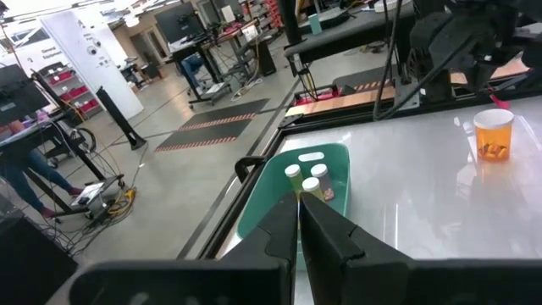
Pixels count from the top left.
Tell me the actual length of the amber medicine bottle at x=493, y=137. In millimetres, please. 76
